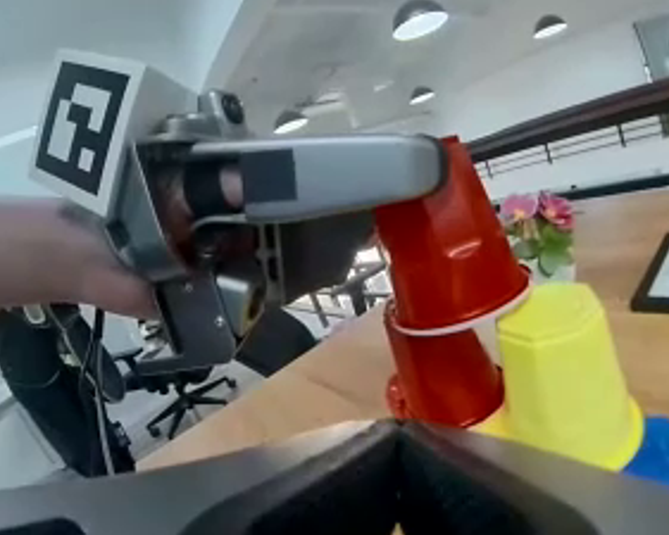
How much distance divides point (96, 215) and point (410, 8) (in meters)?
3.282

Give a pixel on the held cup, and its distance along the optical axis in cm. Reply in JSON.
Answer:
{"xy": [451, 231], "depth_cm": 14.1}

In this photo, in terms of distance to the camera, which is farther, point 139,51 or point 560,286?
point 139,51

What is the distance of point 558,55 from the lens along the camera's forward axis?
4378 millimetres

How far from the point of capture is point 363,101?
5.840 metres

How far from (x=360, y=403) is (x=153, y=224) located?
0.327 meters

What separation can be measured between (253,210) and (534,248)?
14.13 inches

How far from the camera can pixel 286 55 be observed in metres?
4.647

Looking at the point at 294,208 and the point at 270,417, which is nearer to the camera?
the point at 294,208

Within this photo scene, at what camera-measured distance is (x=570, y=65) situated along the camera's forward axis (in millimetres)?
4293

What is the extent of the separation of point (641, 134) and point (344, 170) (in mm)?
6089

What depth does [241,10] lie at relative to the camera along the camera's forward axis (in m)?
1.734

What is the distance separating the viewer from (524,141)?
0.883m

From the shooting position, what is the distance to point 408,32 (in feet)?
8.934

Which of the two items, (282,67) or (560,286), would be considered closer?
(560,286)

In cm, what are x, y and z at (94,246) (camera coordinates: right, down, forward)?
(-11.9, -0.9, 16.6)

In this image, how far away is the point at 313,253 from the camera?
0.206m

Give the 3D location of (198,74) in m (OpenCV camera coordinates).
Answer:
(-1.078, -1.450, 2.523)
